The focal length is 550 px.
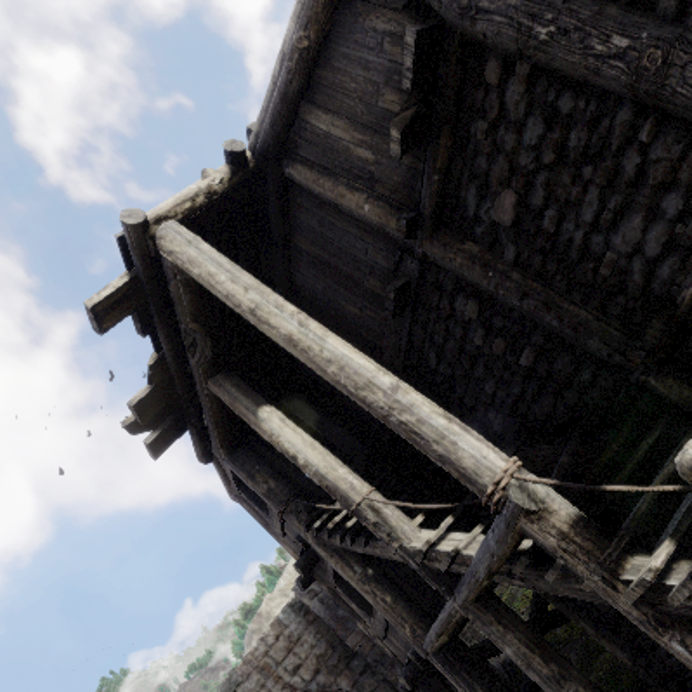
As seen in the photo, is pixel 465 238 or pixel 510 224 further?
pixel 465 238

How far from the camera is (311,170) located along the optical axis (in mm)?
7727

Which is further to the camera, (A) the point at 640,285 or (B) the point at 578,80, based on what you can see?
(A) the point at 640,285

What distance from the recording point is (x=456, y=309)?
23.2 ft

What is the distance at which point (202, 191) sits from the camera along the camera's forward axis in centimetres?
764

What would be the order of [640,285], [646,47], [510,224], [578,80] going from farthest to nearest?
[510,224] → [640,285] → [578,80] → [646,47]

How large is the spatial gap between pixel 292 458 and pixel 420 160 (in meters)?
4.05

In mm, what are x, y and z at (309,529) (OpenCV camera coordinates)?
(-607, 3102, 9006)

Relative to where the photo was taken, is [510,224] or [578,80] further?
[510,224]

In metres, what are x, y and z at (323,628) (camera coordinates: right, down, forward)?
(-0.61, 7.60, 14.00)

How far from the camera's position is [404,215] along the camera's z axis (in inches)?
256

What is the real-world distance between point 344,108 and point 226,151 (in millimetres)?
1911

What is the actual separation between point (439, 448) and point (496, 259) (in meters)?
2.48

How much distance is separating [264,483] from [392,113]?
6134 mm

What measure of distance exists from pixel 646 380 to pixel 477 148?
2.86m

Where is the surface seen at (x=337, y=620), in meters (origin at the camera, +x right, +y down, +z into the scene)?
(-0.23, 7.18, 13.66)

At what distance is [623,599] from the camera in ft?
12.9

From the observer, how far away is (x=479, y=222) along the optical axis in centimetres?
622

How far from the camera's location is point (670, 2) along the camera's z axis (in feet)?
13.3

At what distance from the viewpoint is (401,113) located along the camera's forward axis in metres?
5.62

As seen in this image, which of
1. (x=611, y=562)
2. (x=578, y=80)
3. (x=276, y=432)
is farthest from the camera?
(x=276, y=432)

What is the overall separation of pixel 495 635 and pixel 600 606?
289 cm

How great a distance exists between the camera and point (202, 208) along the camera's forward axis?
7.60 meters
